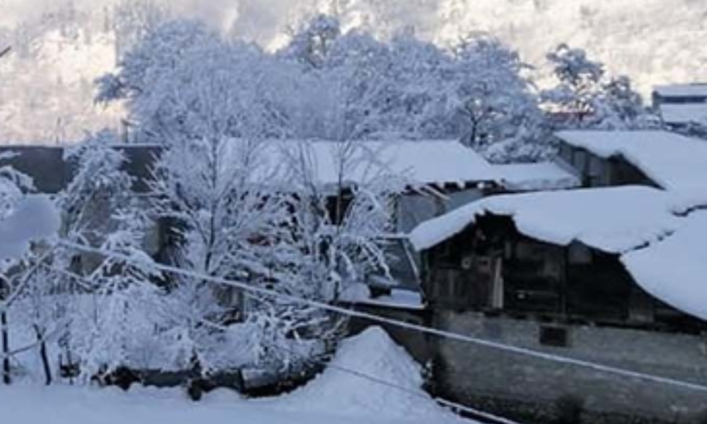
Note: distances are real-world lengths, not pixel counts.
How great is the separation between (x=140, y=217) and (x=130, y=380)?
239 inches

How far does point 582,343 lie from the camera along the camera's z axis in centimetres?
1852

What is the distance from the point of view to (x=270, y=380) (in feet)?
67.5

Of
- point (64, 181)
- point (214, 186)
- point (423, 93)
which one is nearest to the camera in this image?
point (214, 186)

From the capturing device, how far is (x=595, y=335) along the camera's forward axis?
60.4 ft

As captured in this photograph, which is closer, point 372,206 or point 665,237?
point 665,237

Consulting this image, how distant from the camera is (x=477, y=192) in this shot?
31387mm

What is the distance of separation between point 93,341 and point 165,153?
5.59m

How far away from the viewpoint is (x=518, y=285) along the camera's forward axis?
19.0 metres

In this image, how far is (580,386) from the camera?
1853cm

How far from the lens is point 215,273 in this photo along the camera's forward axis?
22.2 meters

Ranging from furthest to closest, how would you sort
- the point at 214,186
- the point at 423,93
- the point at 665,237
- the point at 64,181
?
1. the point at 423,93
2. the point at 64,181
3. the point at 214,186
4. the point at 665,237

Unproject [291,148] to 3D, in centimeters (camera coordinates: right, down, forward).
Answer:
(-158, -160, 2342)

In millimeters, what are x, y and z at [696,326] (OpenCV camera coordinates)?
(6066, 2063, 17726)

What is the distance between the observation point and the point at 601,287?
18383mm

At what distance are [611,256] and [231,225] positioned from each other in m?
8.78

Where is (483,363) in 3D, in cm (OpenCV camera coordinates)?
(258, 307, 1940)

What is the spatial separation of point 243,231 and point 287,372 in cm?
373

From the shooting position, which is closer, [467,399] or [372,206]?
[467,399]

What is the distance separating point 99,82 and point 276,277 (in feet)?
101

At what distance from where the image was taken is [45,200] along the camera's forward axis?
131 cm

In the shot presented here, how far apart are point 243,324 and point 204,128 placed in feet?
17.9
